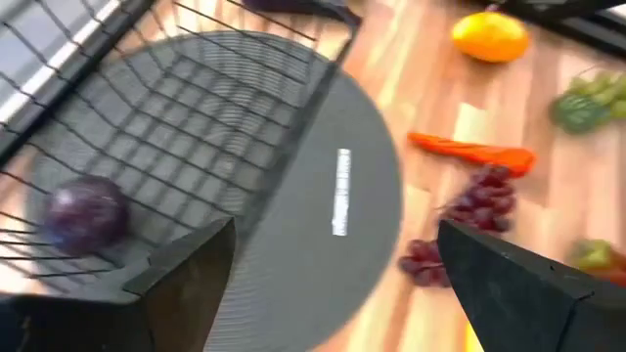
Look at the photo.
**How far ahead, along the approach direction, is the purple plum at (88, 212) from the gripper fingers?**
12.8 cm.

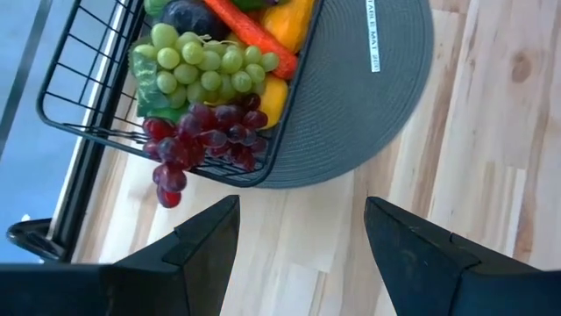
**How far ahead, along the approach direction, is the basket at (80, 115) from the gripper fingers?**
29.0 cm.

